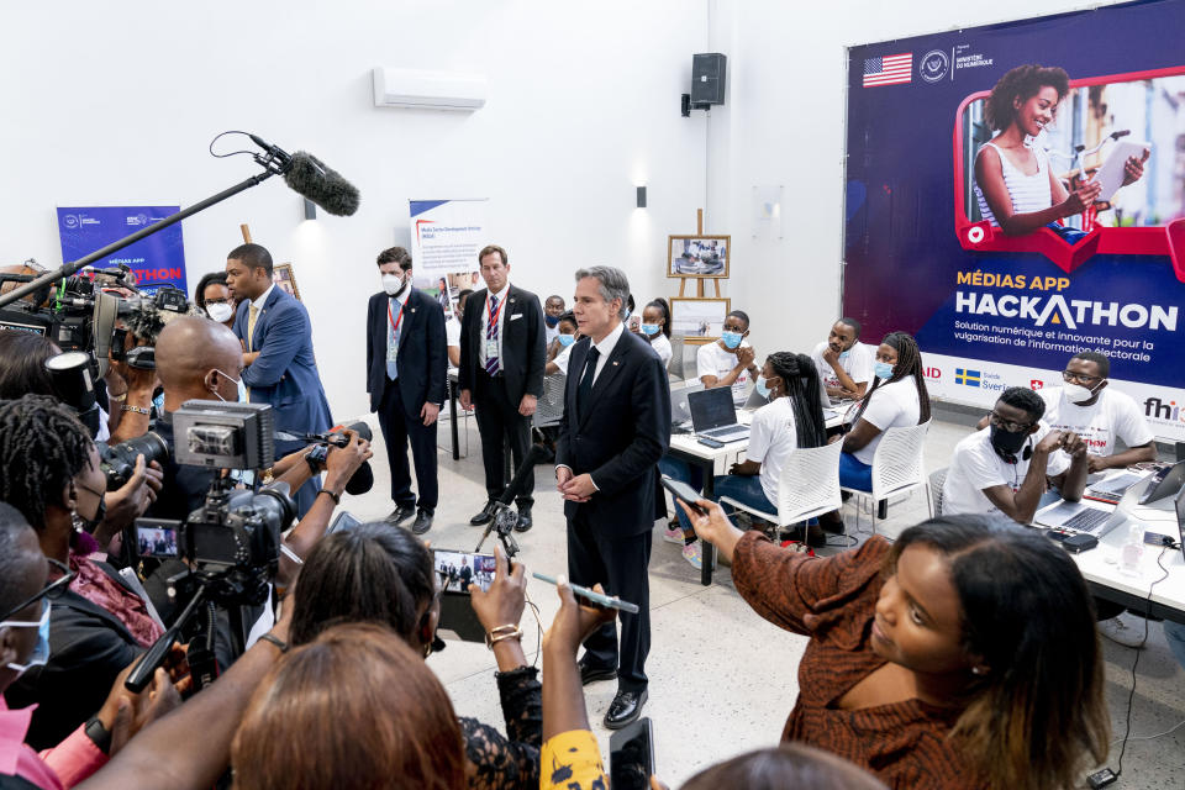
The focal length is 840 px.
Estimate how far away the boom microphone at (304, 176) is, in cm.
238.3
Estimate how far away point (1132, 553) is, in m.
3.07
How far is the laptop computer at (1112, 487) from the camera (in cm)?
399.0
